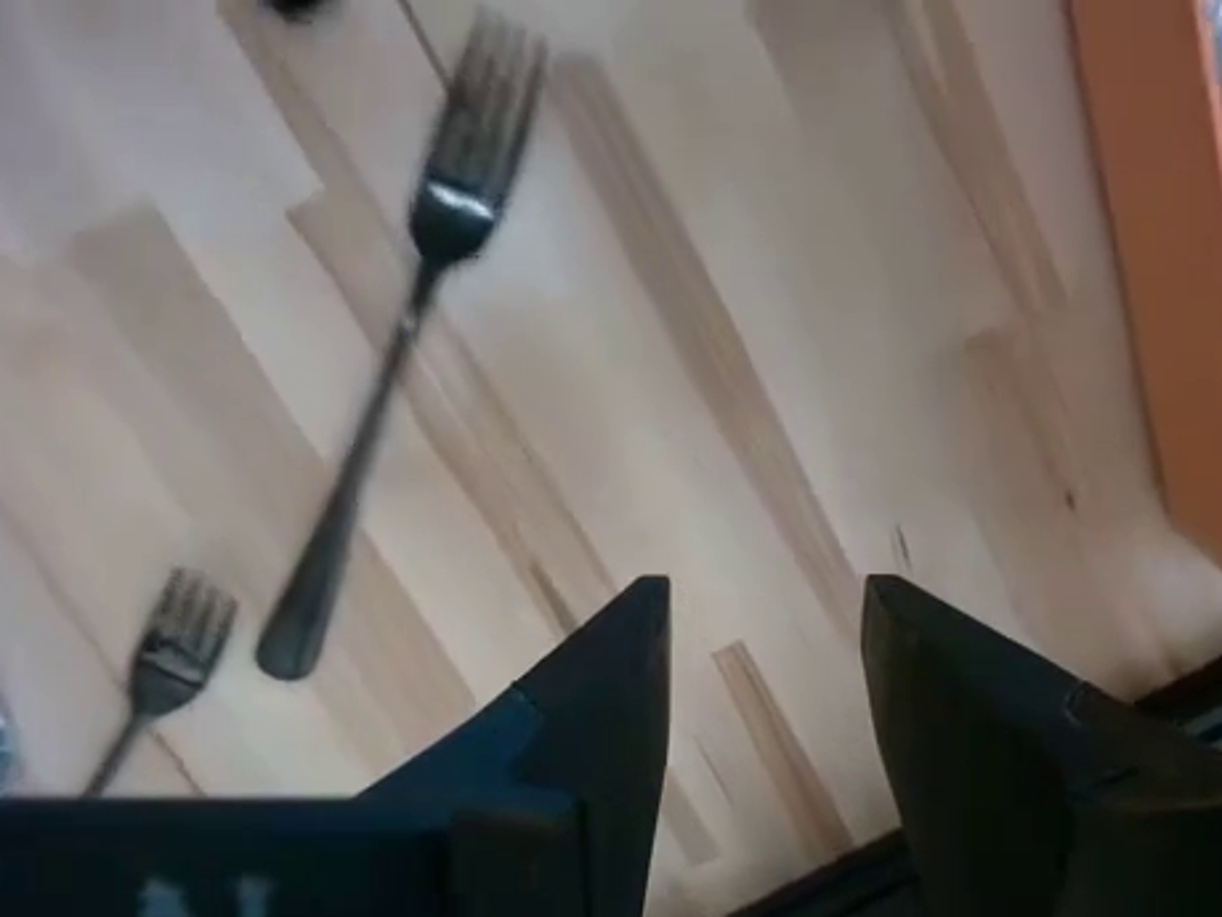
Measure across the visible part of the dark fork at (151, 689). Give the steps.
Real size ~ 1.9 cm
Endpoints: (128, 680), (187, 703)
Apparent size = sqrt((187 - 128)**2 + (703 - 680)**2) = 63 px
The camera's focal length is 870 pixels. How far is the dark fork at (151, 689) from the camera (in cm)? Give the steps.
Depth = focal length * real size / apparent size = 870 * 1.9 / 63 = 26.2 cm
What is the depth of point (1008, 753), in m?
0.071
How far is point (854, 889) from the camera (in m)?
0.304
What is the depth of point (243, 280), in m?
0.250
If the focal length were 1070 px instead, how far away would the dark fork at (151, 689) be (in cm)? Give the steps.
Depth = focal length * real size / apparent size = 1070 * 1.9 / 63 = 32.3 cm
